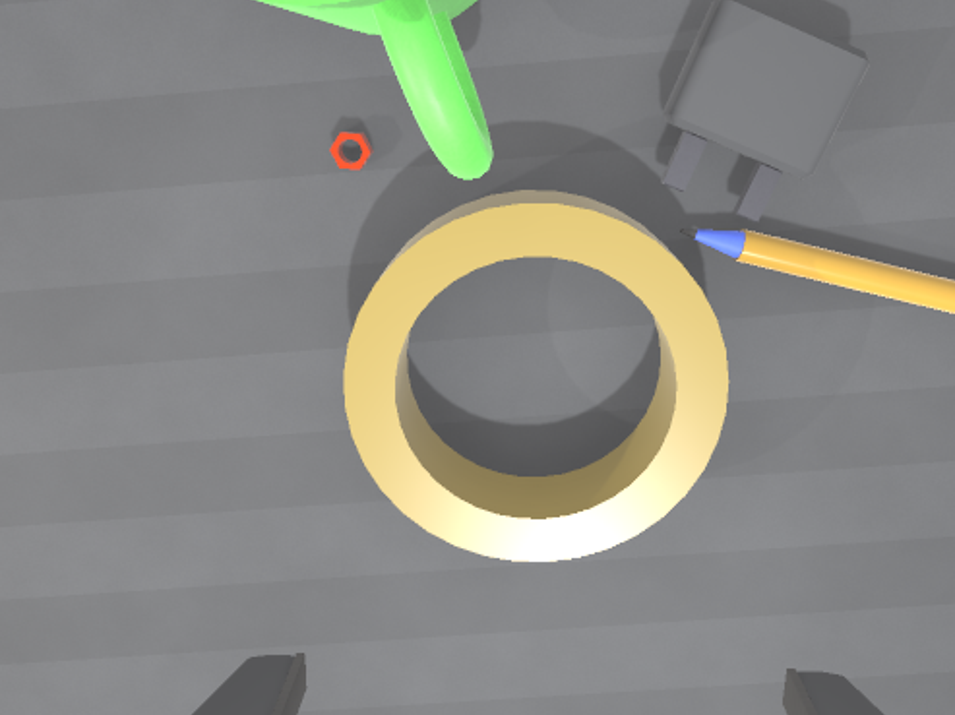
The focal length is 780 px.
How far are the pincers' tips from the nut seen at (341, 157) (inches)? About 5.8 in.
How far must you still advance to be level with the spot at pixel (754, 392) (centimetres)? About 13.0 cm.
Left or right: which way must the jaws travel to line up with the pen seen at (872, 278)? Right.
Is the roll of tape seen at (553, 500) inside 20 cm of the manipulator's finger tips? Yep.
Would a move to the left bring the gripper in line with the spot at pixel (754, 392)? Nope.
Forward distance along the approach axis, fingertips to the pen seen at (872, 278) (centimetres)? About 12.0 cm.
